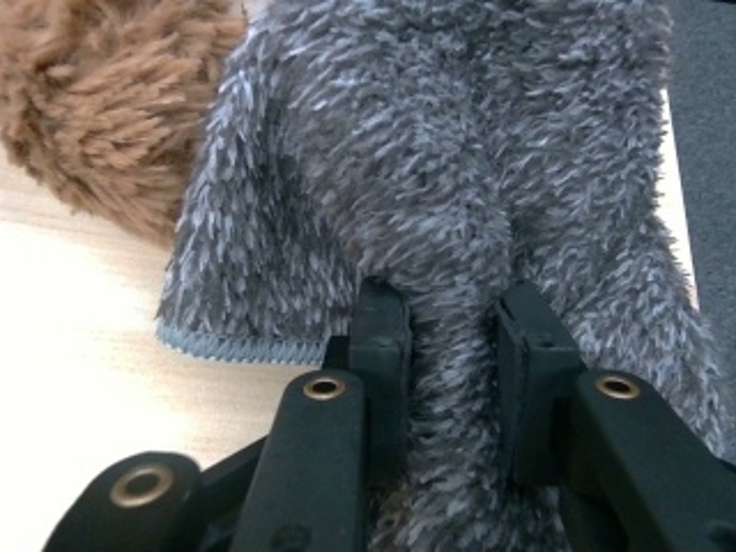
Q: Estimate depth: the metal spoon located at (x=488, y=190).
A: Not visible
Q: Give the pixel coordinates of a grey fuzzy cloth.
A: (x=454, y=148)
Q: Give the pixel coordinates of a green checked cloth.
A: Not in view
